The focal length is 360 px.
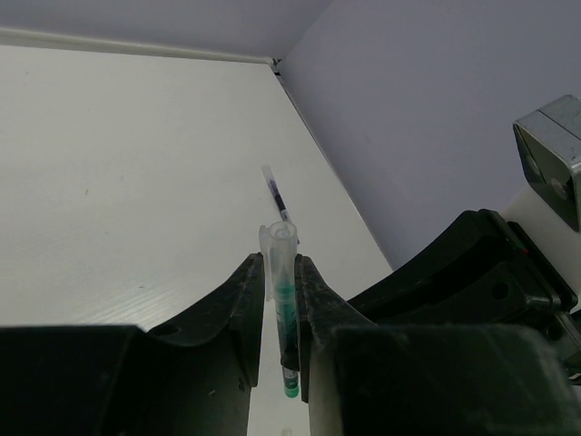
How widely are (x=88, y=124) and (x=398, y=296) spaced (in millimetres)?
409

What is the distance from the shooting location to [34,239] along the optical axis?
33.0 cm

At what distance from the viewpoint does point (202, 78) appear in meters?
0.589

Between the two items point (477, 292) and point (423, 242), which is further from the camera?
point (423, 242)

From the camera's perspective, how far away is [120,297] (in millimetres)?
357

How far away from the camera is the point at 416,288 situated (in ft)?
0.573

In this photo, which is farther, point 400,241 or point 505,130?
point 400,241

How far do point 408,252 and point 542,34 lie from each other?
0.414 m

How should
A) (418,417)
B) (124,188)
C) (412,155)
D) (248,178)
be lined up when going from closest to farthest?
(418,417) < (124,188) < (248,178) < (412,155)

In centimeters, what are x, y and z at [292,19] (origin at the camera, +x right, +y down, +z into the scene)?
(-0.1, -39.0, 67.6)

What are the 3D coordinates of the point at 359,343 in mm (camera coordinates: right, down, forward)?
(6, 11, 33)

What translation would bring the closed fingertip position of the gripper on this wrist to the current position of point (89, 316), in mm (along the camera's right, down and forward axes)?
(-186, 72, 182)

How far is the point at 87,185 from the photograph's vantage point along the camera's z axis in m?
0.384

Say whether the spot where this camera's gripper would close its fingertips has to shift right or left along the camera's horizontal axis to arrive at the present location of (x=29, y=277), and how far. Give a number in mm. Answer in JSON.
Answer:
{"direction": "left", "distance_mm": 230}

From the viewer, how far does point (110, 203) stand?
1.288ft

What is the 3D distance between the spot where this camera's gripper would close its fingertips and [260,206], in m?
0.399

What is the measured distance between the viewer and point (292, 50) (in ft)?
2.501

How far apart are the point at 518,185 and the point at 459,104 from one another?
16.8 centimetres

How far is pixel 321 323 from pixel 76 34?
21.74 inches

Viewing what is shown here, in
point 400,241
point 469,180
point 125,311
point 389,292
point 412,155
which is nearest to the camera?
point 389,292

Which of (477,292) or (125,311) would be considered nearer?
(477,292)

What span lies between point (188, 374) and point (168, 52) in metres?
0.620

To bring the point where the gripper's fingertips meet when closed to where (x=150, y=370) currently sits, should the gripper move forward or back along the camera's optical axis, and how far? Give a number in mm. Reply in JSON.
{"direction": "back", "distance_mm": 110}

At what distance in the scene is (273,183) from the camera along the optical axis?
0.585 m

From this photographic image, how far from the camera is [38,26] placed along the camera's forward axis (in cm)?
42.6

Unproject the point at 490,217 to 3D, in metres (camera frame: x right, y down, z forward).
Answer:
(0.096, -0.003, 0.171)

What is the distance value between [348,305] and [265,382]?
0.374 m
